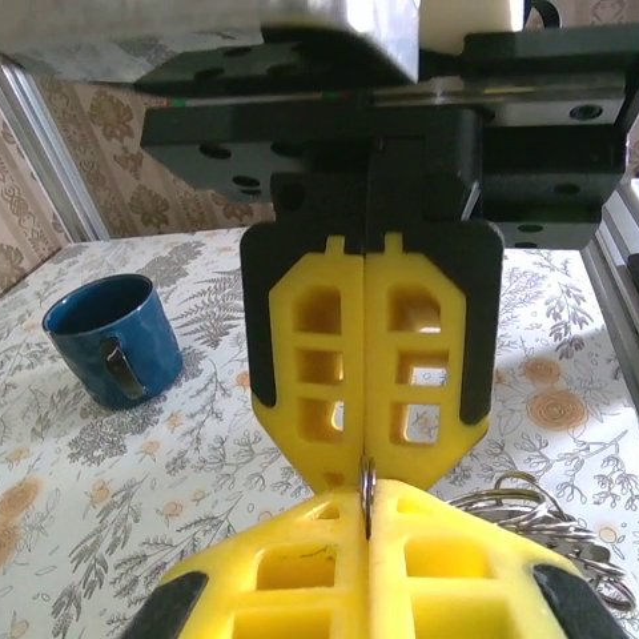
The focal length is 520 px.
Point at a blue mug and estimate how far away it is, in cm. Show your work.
Location: (111, 332)
Edge pixels: (69, 367), (166, 318)
Span in the image = sqrt((166 - 69)^2 + (367 - 318)^2) = 109 px
Physical span: about 8.3 cm
Depth = focal length * physical span / span in the image = 520 * 8.3 / 109 = 39.6 cm
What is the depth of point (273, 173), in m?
0.114
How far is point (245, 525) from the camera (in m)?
0.327
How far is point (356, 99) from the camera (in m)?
0.101
